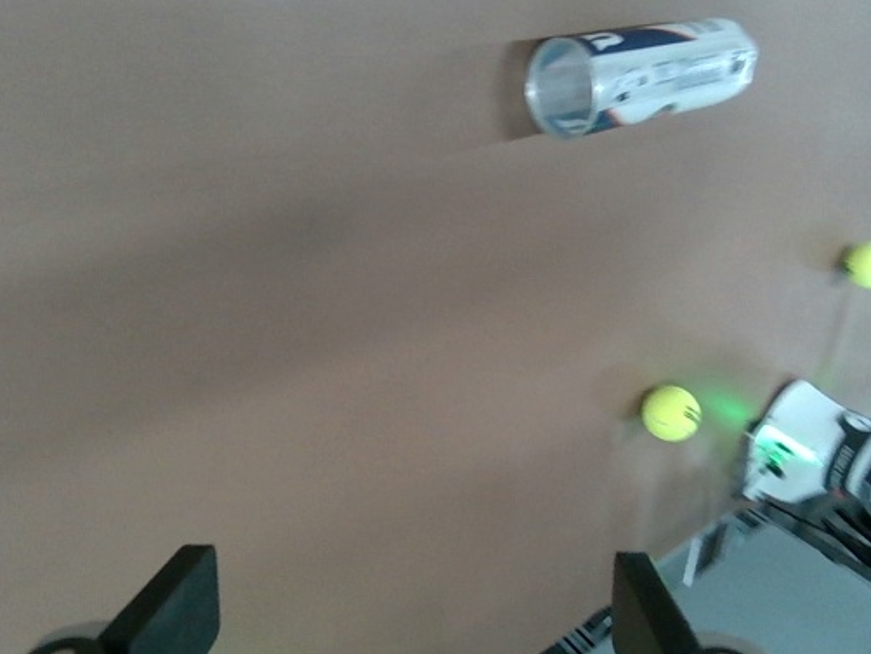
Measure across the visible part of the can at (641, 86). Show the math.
True span ≈ 7.1 cm
Edge pixels: (635, 29), (646, 120)
Span in the image = √((646 - 635)² + (120 - 29)²) = 92 px
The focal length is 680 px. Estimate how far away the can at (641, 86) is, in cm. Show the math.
Distance from the camera = focal length · true span / span in the image = 680 · 7.1 / 92 = 52.5 cm
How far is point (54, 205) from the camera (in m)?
0.376
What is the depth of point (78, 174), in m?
0.377
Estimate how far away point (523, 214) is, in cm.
59.5
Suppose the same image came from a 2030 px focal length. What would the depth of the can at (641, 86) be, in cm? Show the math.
Distance from the camera = focal length · true span / span in the image = 2030 · 7.1 / 92 = 156.7 cm
